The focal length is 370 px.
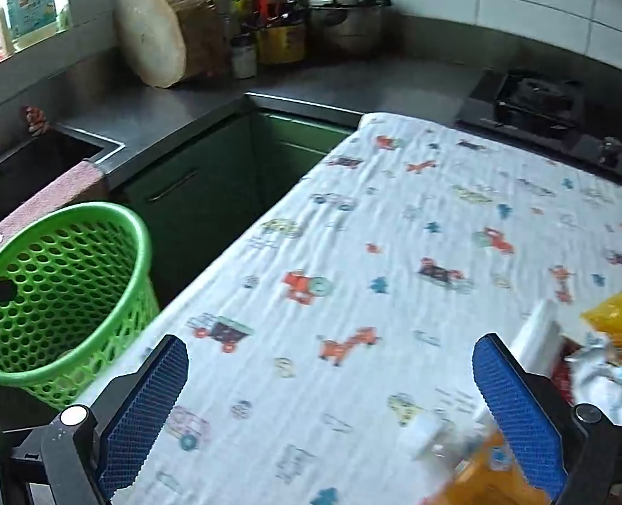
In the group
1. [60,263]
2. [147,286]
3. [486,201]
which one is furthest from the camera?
[60,263]

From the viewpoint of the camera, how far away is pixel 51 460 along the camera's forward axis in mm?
52

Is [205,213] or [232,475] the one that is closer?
[232,475]

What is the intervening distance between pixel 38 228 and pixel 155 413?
1.575 ft

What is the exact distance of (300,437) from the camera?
23.9 cm

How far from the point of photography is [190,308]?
1.076 feet

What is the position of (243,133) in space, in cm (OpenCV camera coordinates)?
(-15.5, -26.9, 80.8)

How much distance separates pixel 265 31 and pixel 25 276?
75.5 cm

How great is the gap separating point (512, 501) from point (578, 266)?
11.36 inches

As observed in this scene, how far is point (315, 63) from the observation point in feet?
2.94

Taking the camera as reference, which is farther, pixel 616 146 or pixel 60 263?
pixel 616 146

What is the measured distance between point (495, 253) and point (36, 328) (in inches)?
24.10

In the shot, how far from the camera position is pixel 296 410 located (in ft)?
0.84

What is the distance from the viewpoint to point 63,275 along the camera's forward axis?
46.7 centimetres

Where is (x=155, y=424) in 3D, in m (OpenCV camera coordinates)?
(-0.042, 0.046, 0.086)

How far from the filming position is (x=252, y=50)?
2.661 ft

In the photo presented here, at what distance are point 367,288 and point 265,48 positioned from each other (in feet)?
2.50

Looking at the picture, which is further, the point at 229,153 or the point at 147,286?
the point at 229,153

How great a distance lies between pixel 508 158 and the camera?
1.606 ft

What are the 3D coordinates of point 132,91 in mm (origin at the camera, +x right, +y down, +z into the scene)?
(-498, -435, 871)

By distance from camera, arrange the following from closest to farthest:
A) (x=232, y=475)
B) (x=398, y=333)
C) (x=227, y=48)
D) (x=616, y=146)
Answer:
(x=232, y=475) → (x=398, y=333) → (x=616, y=146) → (x=227, y=48)

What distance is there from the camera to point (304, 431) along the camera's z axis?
0.797 ft

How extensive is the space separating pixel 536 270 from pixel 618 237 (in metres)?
0.16
